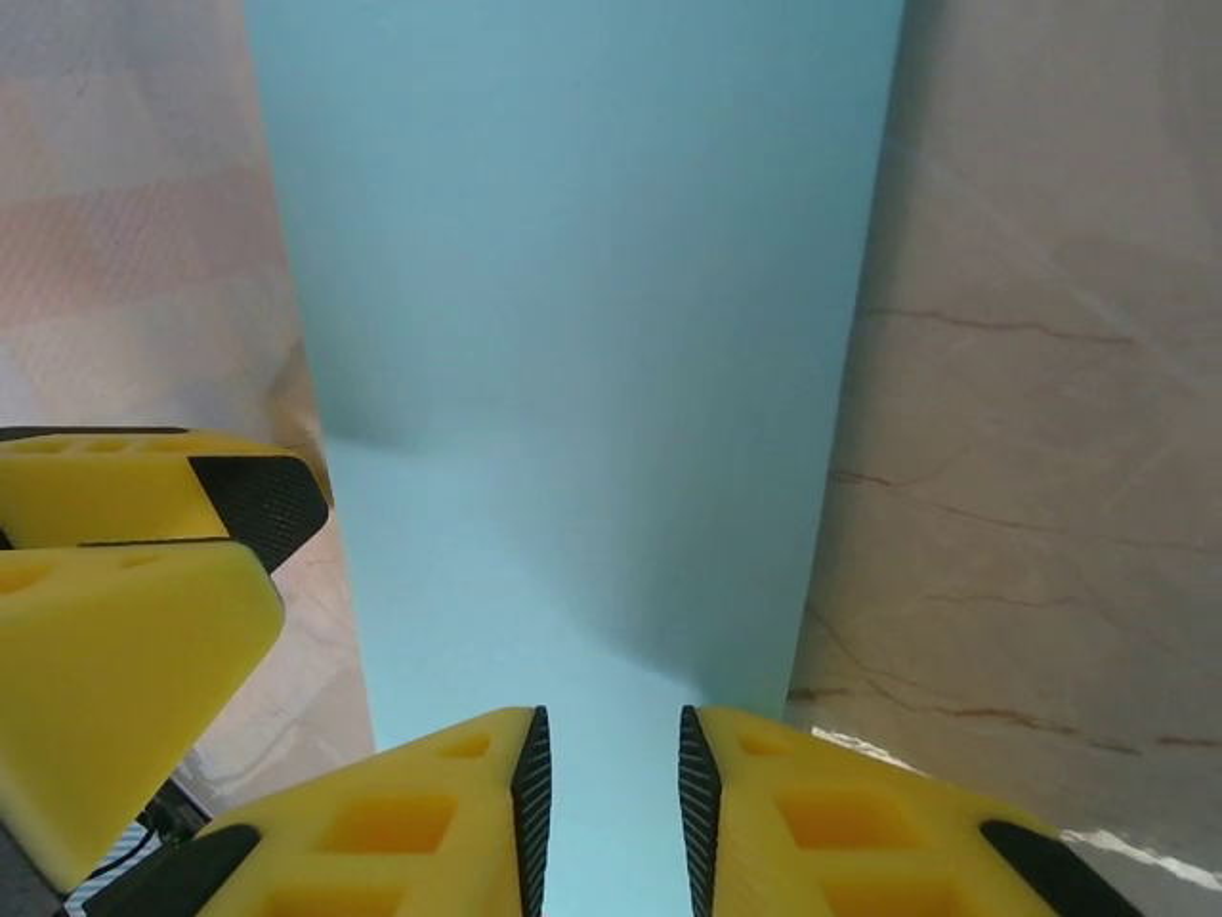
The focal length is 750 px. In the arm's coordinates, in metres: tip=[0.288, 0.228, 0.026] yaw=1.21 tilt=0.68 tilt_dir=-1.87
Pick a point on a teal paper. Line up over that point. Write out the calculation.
Teal paper: at (575, 218)
Going straight down, the gripper lands at: (676, 680)
Gap right in the picture ≈ -0.016 m
Gap up in the picture ≈ 0.059 m
Picture right, in the arm's axes = (cos(yaw), sin(yaw)) = (cos(1.21), sin(1.21)) = (0.353, 0.936)
Picture up, in the arm's axes = (-sin(yaw), cos(yaw)) = (-0.936, 0.353)
Move = gap right * picture right + gap up * picture up = -0.016 * (0.353, 0.936) + 0.059 * (-0.936, 0.353) = (-0.061, 0.006) m
Target = tip + move = (0.288, 0.228) + (-0.061, 0.006) = (0.227, 0.234) m
Length of the move = sqrt((-0.061)^2 + 0.006^2) = 0.061 m
Lined up already (within 0.02 m)? 0.061 >= 0.02, so no
